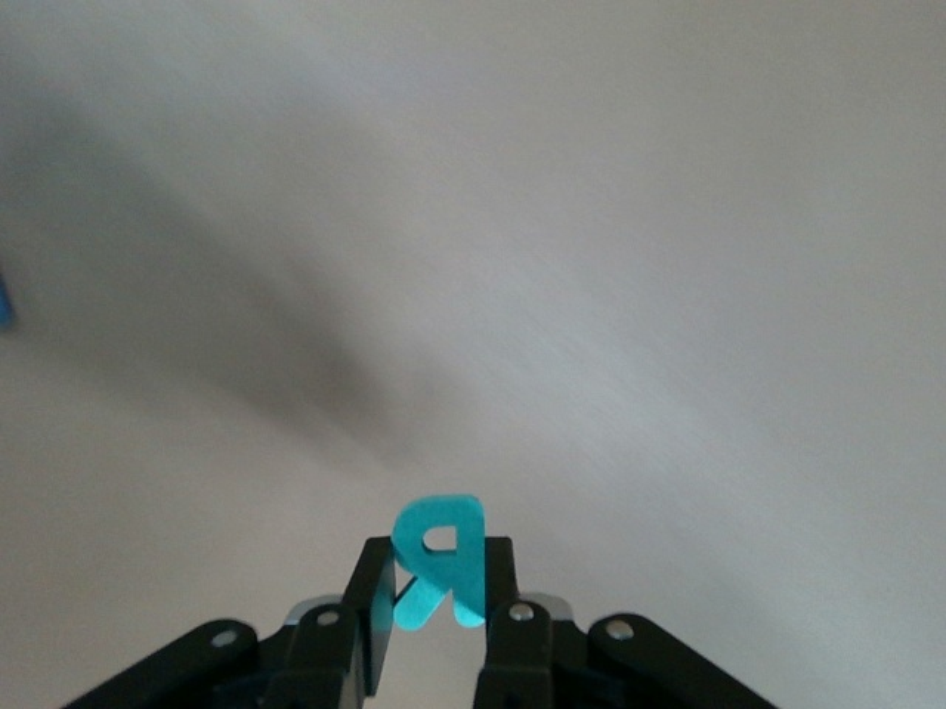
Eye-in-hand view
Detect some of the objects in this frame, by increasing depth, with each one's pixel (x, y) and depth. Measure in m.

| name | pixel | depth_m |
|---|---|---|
| blue object | [460, 572] | 0.151 |
| blue object | [6, 310] | 0.210 |

